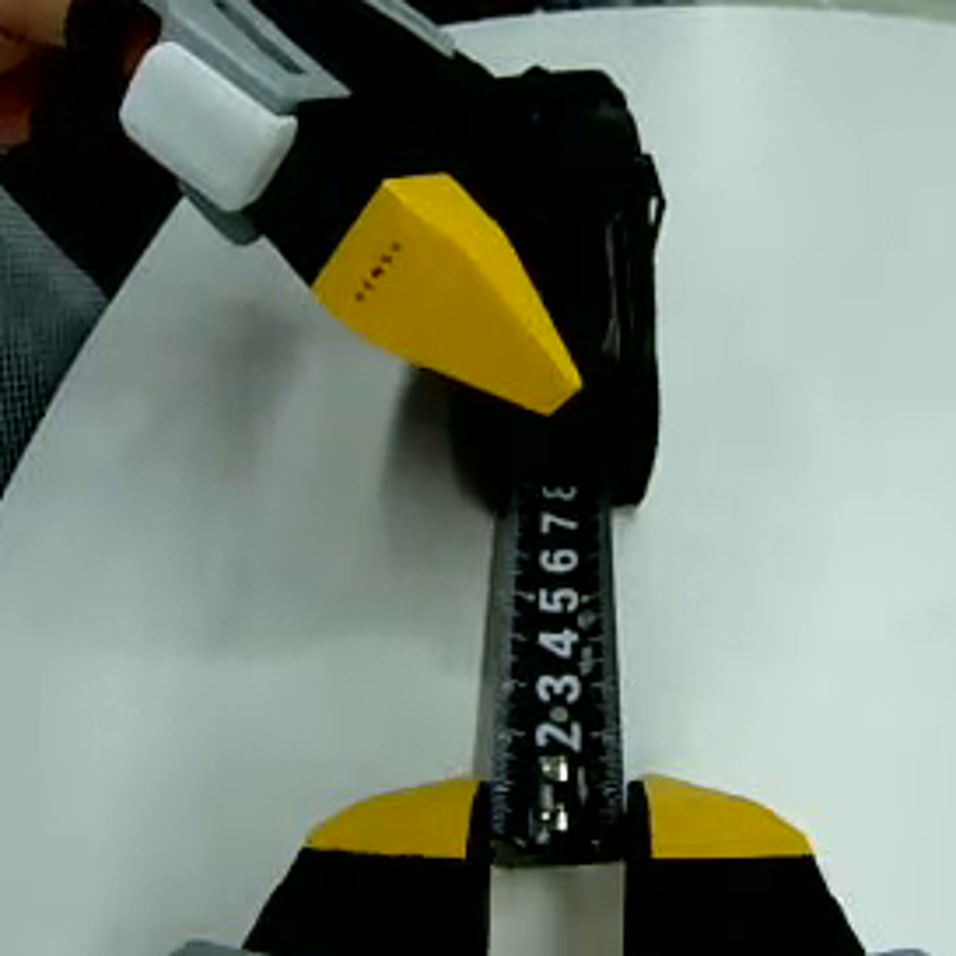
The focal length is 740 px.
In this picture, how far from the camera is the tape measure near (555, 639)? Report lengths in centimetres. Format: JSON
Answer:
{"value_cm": 12.9}
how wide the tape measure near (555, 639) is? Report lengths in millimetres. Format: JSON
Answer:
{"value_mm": 21}
